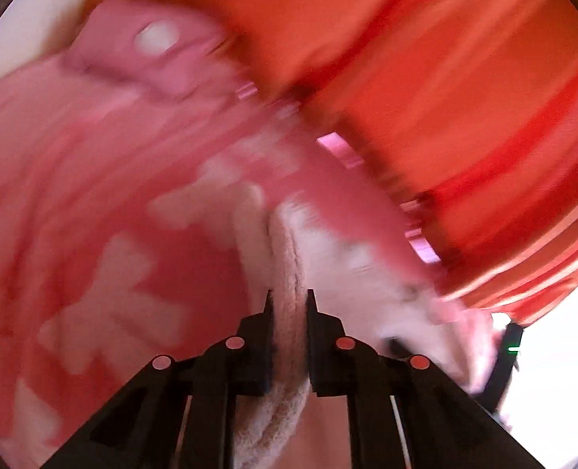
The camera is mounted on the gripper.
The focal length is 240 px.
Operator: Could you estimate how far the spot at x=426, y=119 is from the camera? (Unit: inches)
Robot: ~12.3 inches
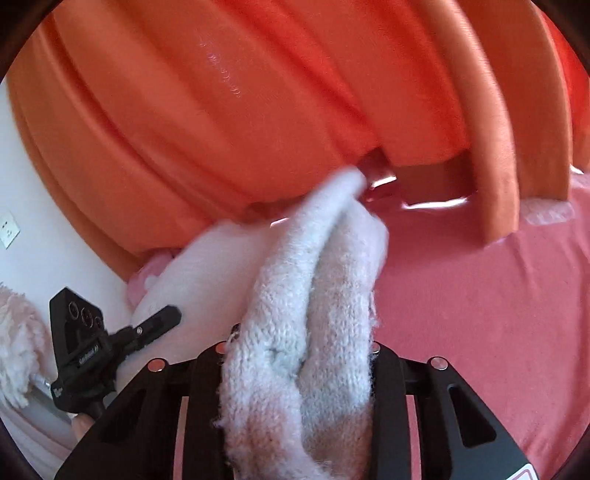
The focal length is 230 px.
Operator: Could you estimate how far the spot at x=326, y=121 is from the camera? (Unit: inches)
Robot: ~11.5 inches
